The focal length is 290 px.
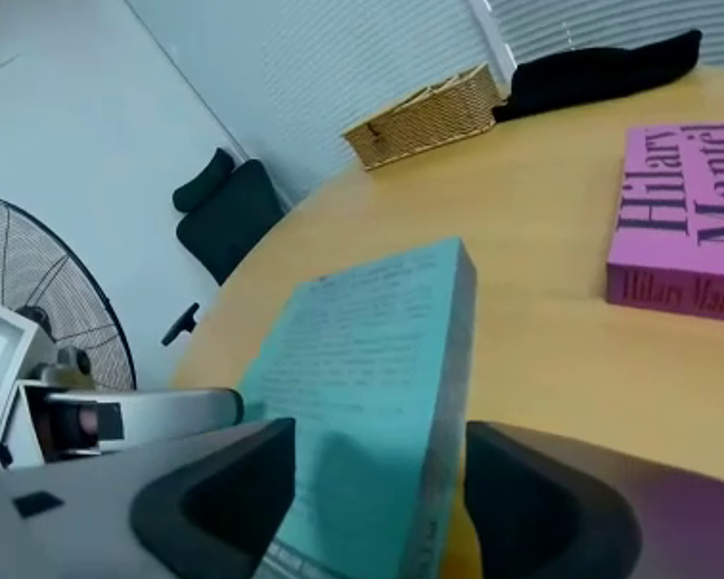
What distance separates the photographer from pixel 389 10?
55.4cm

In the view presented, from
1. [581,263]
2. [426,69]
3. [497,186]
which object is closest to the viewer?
[581,263]

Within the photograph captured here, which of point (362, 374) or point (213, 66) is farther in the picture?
point (213, 66)

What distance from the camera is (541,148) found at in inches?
10.55

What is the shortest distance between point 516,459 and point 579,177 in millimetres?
247

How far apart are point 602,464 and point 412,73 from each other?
0.880 meters

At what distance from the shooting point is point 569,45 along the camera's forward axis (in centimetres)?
44.0

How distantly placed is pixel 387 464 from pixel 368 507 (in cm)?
1.8

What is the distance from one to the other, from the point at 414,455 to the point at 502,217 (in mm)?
203

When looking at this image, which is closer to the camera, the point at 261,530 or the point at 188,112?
the point at 261,530

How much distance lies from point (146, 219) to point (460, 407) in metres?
1.402

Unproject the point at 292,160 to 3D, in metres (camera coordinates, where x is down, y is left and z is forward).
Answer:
(-0.520, 0.289, 1.102)

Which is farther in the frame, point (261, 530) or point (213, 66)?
point (213, 66)

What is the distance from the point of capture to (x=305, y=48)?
0.720 m

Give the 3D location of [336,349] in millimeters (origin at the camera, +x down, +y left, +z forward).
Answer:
(30, 13, 143)

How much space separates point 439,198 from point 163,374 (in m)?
1.335

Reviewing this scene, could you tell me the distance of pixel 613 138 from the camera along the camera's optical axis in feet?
0.671

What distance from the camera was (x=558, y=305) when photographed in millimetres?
145

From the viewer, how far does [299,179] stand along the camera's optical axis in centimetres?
116.8

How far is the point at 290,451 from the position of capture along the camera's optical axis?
8.8 centimetres

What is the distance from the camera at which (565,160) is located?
0.746ft

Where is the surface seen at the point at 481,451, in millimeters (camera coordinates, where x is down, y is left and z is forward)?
(49, -35, 77)

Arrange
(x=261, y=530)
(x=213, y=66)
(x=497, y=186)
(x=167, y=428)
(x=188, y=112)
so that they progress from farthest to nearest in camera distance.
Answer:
(x=188, y=112), (x=213, y=66), (x=497, y=186), (x=167, y=428), (x=261, y=530)
